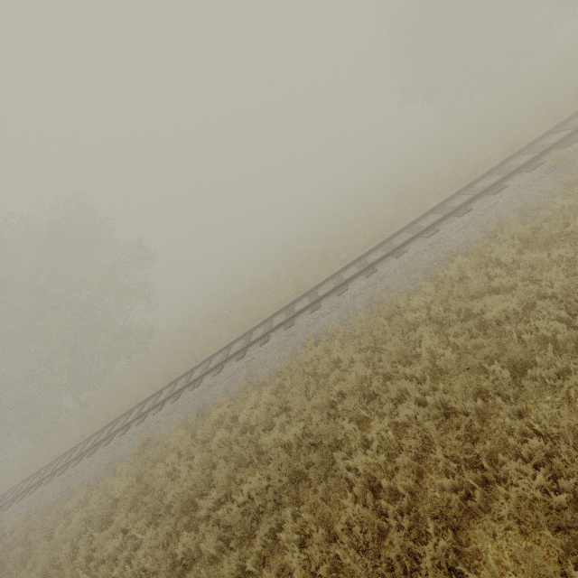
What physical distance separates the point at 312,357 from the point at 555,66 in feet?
107

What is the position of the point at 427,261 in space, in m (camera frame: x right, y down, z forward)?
(4.34, -0.86, 9.05)

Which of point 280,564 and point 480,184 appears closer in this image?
point 280,564

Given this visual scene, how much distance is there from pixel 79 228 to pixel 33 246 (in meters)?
3.63

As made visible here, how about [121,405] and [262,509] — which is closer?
[262,509]

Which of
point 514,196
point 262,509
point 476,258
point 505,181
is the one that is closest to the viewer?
point 262,509

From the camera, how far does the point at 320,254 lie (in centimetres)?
1950

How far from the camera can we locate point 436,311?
7.13 metres

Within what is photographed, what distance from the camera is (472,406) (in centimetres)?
462

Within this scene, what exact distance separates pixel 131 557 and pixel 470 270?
10913 millimetres

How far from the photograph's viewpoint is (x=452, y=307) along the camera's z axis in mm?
6562

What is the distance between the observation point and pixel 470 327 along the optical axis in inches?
243

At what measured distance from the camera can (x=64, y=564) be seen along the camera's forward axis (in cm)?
797

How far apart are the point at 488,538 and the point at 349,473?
6.72ft

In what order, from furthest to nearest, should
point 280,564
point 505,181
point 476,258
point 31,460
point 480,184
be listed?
point 31,460 → point 480,184 → point 505,181 → point 476,258 → point 280,564

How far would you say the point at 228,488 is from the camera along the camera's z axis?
6.07 meters

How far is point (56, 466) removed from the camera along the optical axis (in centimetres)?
1561

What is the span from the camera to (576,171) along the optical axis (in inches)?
317

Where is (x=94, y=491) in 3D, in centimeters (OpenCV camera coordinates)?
(-729, 759, 1082)

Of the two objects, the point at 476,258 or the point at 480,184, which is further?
the point at 480,184

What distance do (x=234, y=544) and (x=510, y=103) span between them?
1143 inches
